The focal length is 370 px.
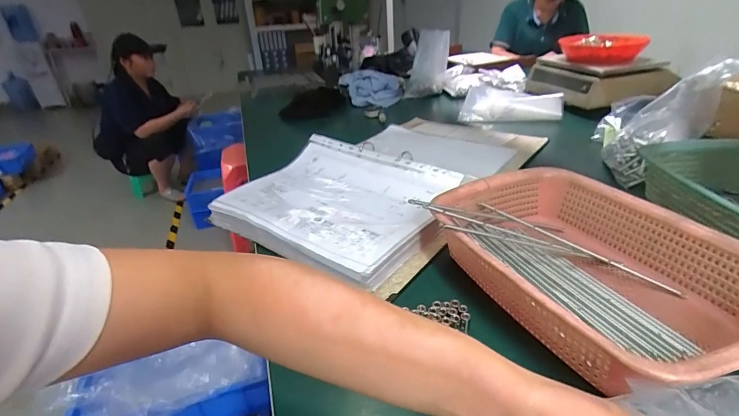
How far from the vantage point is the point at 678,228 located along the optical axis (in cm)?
39.1

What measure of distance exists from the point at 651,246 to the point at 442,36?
970 mm

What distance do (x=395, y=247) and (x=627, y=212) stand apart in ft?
0.884

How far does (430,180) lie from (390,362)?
15.14 inches

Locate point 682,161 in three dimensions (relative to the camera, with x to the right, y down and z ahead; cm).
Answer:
(46.1, -6.8, 55.1)

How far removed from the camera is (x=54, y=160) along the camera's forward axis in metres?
2.029

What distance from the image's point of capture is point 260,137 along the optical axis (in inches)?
46.96

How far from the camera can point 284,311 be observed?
0.769 feet

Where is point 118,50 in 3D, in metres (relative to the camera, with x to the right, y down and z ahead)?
(-0.979, -0.615, 1.456)

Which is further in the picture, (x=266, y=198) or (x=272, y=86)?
(x=272, y=86)

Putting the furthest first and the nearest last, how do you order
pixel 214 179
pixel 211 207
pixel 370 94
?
pixel 214 179
pixel 370 94
pixel 211 207

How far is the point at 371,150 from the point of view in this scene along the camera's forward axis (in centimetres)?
63.9

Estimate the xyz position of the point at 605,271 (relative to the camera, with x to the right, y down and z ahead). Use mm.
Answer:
(275, 74, 435)

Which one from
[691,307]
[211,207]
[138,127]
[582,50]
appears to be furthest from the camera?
[138,127]

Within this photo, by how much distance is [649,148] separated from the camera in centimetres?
55.0

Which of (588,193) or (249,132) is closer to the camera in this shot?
(588,193)

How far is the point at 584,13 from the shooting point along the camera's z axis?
1560mm

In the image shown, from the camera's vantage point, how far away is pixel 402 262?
1.494 feet

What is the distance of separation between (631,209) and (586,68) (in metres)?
0.605

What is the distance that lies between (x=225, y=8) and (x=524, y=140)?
6.472ft

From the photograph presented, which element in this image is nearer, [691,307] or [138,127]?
[691,307]

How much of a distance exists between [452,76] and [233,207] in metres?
0.952

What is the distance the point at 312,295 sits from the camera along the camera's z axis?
237mm
